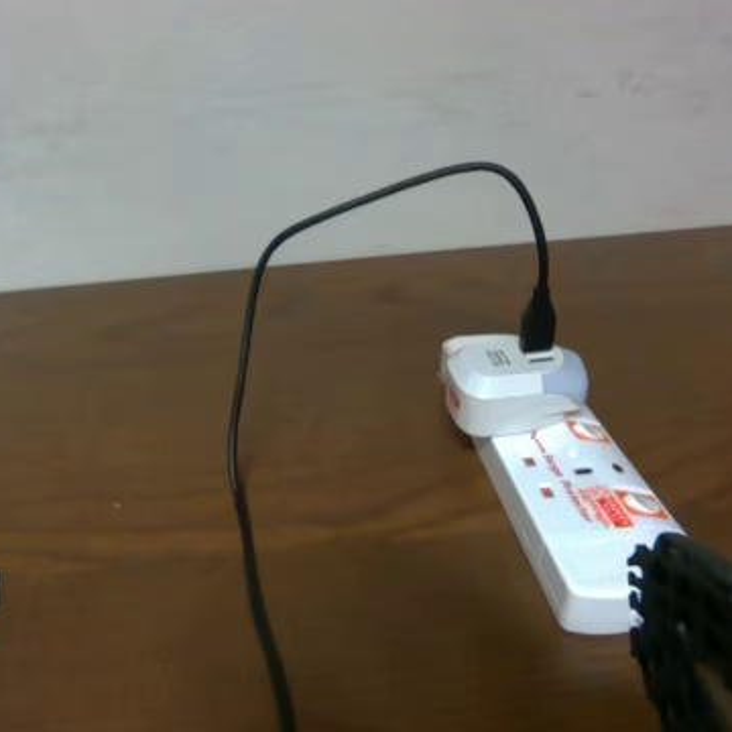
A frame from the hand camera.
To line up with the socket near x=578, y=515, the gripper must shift right.
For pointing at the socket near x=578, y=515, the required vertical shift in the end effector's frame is down.
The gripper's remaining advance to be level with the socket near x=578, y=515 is 16 centimetres.
